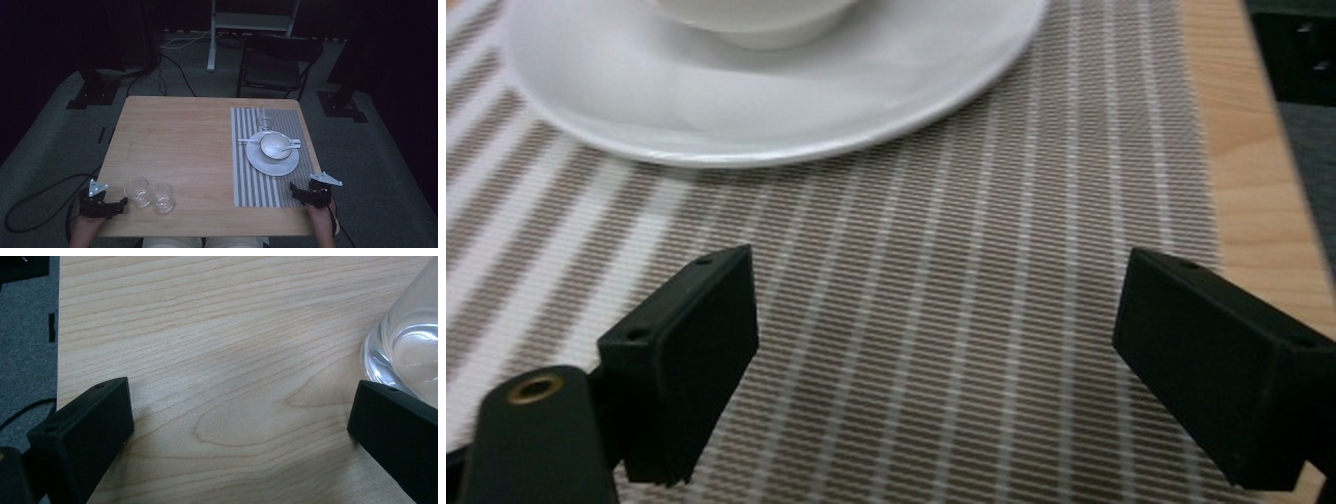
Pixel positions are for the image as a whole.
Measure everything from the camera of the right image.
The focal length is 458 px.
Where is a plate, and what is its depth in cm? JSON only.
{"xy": [762, 95], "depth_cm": 15.9}
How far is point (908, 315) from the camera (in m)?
0.119
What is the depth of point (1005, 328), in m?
0.116
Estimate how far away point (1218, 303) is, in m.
0.070
